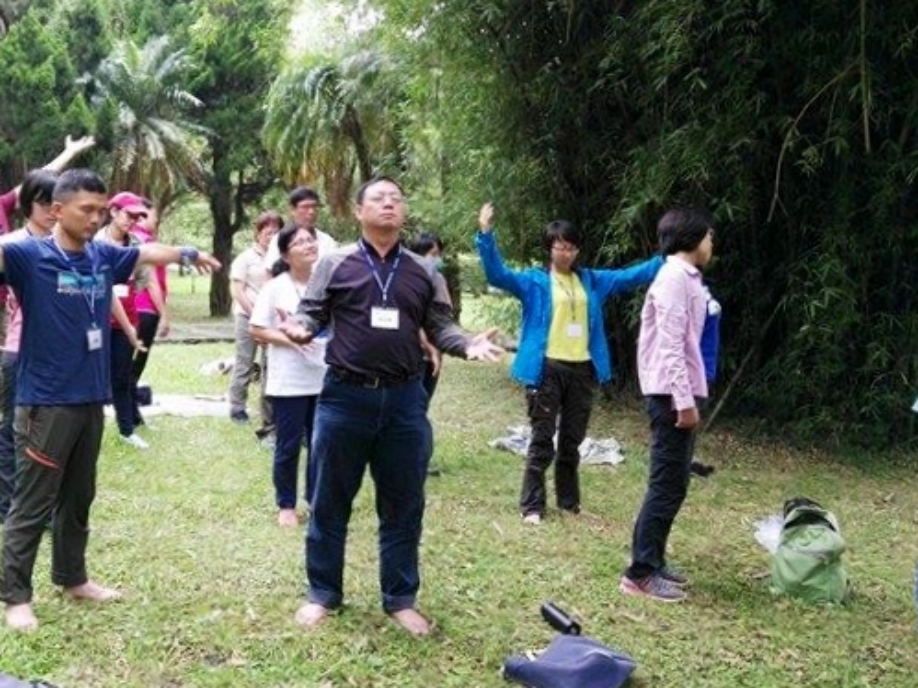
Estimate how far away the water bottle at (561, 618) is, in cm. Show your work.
Opposite edges: (541, 604), (579, 635)
Actual size: about 16.9 cm
Apparent size = sqrt((579 - 541)^2 + (635 - 604)^2) = 49 px
Focal length: about 950 px
Depth = focal length * actual size / apparent size = 950 * 16.9 / 49 = 327.7 cm
